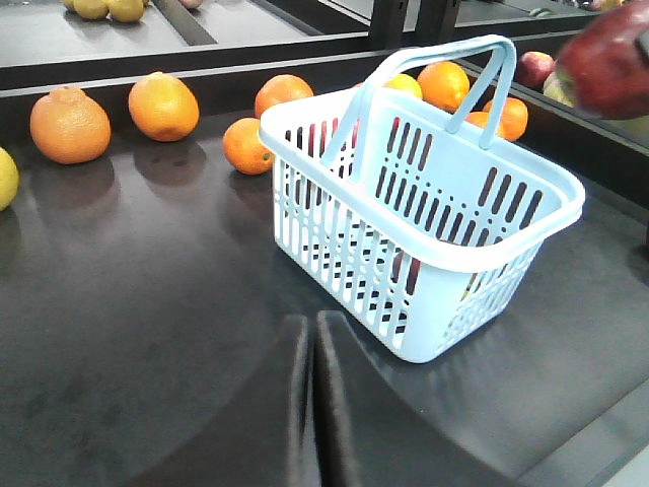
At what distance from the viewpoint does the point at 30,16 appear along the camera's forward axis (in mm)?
1113

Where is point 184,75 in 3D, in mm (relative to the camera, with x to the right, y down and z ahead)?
(-190, -222, 771)

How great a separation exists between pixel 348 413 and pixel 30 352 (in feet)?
1.415

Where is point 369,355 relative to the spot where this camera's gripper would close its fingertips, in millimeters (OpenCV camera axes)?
(53, 90, 337)

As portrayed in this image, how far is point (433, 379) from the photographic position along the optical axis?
44.6 centimetres

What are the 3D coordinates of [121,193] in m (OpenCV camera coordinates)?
(-0.232, -0.036, 0.628)

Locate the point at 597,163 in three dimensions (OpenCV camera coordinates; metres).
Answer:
(0.431, -0.088, 0.766)

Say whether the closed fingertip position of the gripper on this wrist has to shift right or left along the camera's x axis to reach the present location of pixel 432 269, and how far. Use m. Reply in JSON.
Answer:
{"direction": "right", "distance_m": 0.089}

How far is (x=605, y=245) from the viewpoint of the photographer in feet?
2.093

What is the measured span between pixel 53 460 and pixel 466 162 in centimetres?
44.0

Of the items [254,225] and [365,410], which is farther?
[254,225]

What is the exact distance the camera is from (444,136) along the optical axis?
534 mm

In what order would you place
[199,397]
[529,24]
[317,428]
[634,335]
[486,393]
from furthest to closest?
[529,24]
[634,335]
[486,393]
[199,397]
[317,428]

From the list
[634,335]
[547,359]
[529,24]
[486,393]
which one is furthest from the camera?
[529,24]

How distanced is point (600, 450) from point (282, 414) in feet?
1.393

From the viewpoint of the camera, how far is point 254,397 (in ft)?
0.268

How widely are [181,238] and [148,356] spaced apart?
0.163 meters

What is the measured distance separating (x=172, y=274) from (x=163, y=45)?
699mm

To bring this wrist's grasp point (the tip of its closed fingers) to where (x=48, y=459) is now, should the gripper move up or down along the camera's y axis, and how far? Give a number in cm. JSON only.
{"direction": "down", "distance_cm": 13.4}

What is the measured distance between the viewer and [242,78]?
0.823m

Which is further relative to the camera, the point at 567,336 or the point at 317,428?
the point at 567,336

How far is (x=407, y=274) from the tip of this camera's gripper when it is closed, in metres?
0.285

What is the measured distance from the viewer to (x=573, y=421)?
1.393 feet

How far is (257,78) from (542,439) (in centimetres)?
65.2

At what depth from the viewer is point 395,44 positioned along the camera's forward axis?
1003mm

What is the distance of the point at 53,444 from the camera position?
0.366m

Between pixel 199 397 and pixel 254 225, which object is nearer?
pixel 199 397
